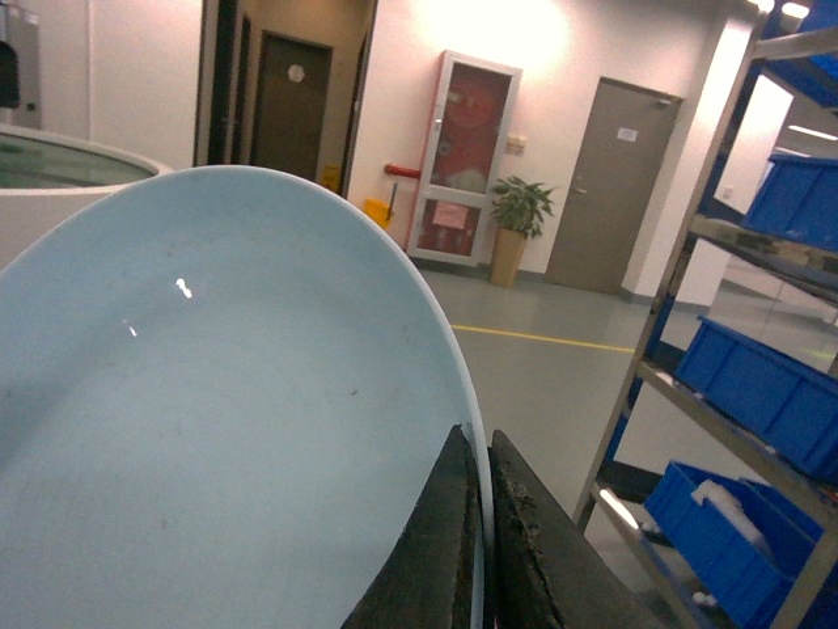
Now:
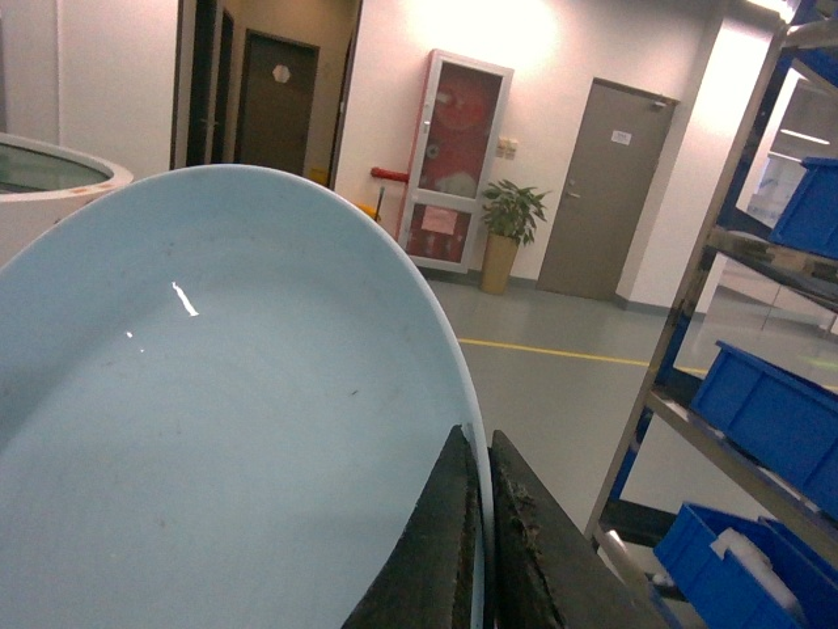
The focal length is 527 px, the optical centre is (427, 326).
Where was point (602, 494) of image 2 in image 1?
[598, 457]
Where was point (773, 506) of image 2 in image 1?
[738, 449]
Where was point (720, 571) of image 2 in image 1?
[699, 516]
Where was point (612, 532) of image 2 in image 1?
[606, 490]
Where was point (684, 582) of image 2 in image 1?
[669, 527]
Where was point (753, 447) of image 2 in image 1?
[725, 404]
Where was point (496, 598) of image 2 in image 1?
on the gripper
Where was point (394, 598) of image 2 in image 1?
on the gripper
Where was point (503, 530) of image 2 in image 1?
on the gripper
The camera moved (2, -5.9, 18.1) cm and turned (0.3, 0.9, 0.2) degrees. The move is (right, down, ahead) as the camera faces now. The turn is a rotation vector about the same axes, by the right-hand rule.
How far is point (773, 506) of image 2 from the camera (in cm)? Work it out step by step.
Same point in image 1: (738, 449)
Lens distortion: small
Without the rotation = (738, 449) rotated by (-0.3, -0.9, -0.2) degrees = (728, 450)
Shift in y = 450 - 506 = -56 px
Pixels from centre = 450 - 326 = 124 px
Depth = (focal length × move down - pixels from centre × move ahead) / shift = (527 × (-5.9) - 124 × 18.1) / (-56) = (-3109.3 - 2244.4) / (-56) = -5353.7 / (-56) = 95.6 cm
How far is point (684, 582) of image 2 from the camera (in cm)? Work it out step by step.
Same point in image 1: (669, 527)
Lens distortion: small
Without the rotation = (669, 527) rotated by (-0.3, -0.9, -0.2) degrees = (660, 528)
Shift in y = 528 - 582 = -54 px
Pixels from centre = 528 - 326 = 202 px
Depth = (focal length × move down - pixels from centre × move ahead) / shift = (527 × (-5.9) - 202 × 18.1) / (-54) = (-3109.3 - 3656.2) / (-54) = -6765.5 / (-54) = 125.3 cm
